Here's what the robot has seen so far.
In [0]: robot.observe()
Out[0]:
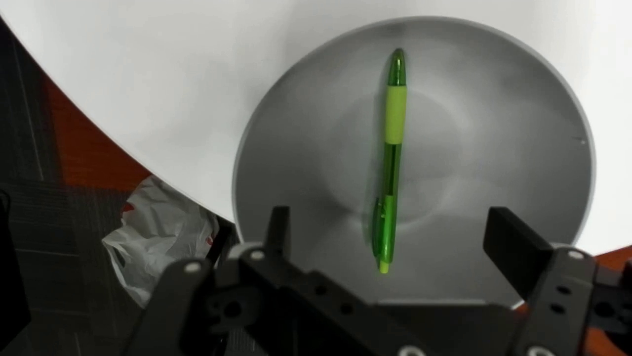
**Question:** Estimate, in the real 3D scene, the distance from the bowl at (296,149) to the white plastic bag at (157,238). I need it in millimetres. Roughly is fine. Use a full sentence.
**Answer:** From the bowl at (296,149) to the white plastic bag at (157,238) it is 735 mm.

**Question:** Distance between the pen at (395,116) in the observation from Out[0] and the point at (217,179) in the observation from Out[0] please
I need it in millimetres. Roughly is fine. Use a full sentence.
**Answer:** The real-world distance between the pen at (395,116) in the observation from Out[0] and the point at (217,179) in the observation from Out[0] is approximately 123 mm.

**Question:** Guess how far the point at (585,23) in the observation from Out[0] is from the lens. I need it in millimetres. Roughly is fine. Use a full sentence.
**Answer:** The estimated depth of the point at (585,23) in the observation from Out[0] from the camera is 201 mm.

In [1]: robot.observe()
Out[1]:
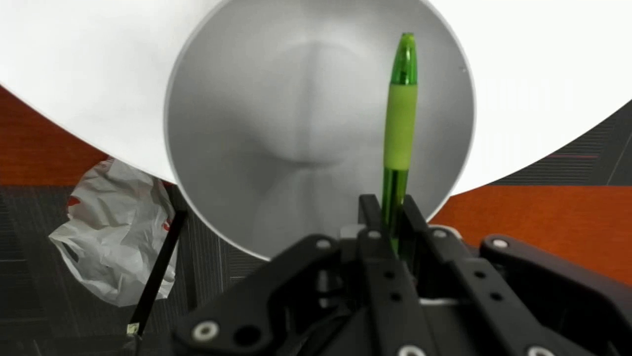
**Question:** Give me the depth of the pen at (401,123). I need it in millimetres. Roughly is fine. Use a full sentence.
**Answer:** The z-distance from the camera to the pen at (401,123) is 141 mm.

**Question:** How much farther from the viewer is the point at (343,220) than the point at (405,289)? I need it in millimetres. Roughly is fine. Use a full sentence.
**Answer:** In this image, the point at (343,220) is behind the point at (405,289) by roughly 157 mm.

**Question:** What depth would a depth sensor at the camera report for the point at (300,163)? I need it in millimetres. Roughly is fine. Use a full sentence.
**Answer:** Looking through the camera, the point at (300,163) is about 263 mm away.

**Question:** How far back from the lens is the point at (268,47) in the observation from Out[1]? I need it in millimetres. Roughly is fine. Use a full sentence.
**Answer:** From where the picture was taken, the point at (268,47) in the observation from Out[1] is about 217 mm away.

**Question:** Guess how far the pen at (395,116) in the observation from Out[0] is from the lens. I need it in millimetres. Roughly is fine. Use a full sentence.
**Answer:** Along the camera's viewing axis, the pen at (395,116) in the observation from Out[0] is 187 mm out.

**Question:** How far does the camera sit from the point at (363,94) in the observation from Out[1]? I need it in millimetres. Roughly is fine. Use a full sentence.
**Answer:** The range from the camera to the point at (363,94) in the observation from Out[1] is 248 mm.

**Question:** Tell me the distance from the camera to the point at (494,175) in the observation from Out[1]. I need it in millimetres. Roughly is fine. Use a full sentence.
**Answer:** The range from the camera to the point at (494,175) in the observation from Out[1] is 297 mm.

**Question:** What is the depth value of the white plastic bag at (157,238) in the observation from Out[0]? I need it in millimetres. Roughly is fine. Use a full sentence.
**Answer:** Measured from the camera, the white plastic bag at (157,238) in the observation from Out[0] is 830 mm away.

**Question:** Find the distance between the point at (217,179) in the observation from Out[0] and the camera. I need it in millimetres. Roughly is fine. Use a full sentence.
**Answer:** From where the picture was taken, the point at (217,179) in the observation from Out[0] is about 240 mm away.

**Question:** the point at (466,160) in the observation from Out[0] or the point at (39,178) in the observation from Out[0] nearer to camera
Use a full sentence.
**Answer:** Looking at the point at (466,160) in the observation from Out[0] and the point at (39,178) in the observation from Out[0], the camera sits closer to the point at (466,160) in the observation from Out[0].

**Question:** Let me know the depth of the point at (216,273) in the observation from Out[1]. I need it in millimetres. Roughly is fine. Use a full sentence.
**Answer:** Seen from the camera, the point at (216,273) in the observation from Out[1] lies at a depth of 1223 mm.

